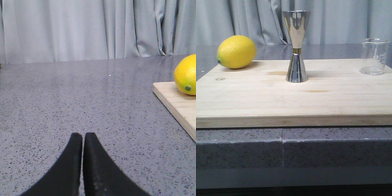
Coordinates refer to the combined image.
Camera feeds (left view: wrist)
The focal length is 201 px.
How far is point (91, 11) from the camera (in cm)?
68.1
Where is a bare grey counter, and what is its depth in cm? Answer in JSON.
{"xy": [55, 102], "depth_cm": 39.5}
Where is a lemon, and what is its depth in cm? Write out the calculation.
Position in the image: (194, 75)
Edge pixels: (193, 54), (193, 95)
Apparent span = 95 - 54 = 41 px
True span ≈ 7.1 cm
Depth = focal length × true span / apparent span = 201 × 7.1 / 41 = 34.8 cm
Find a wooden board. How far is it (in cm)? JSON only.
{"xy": [193, 118], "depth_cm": 27.6}
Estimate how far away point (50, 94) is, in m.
0.44
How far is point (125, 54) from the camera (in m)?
0.74
